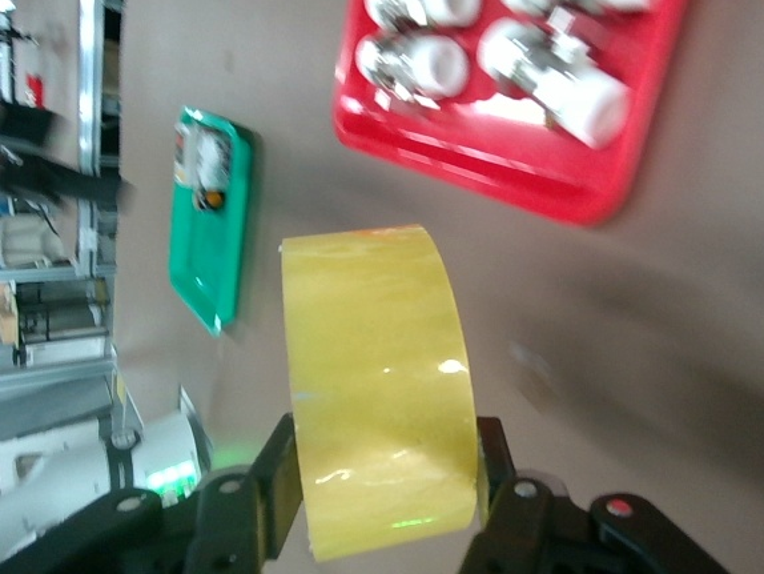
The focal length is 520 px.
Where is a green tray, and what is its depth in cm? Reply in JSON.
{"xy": [205, 251], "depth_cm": 88.9}
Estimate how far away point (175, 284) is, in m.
0.96
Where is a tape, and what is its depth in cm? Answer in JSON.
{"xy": [380, 370], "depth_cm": 13.6}
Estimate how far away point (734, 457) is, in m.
0.29
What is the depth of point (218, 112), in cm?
82.2
